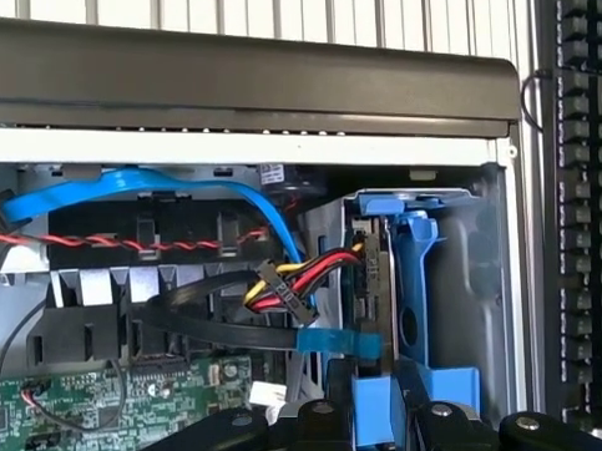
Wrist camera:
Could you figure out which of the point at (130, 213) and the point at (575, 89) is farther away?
the point at (575, 89)
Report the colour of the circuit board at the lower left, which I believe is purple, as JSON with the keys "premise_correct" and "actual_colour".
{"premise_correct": false, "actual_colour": "green"}
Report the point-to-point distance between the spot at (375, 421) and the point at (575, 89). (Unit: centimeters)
32.2 cm
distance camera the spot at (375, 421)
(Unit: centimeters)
19.3 cm
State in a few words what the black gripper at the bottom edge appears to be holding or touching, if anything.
apparently a blue plastic part
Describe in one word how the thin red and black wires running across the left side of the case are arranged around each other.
twisted
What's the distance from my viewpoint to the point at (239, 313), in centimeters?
24.4 cm
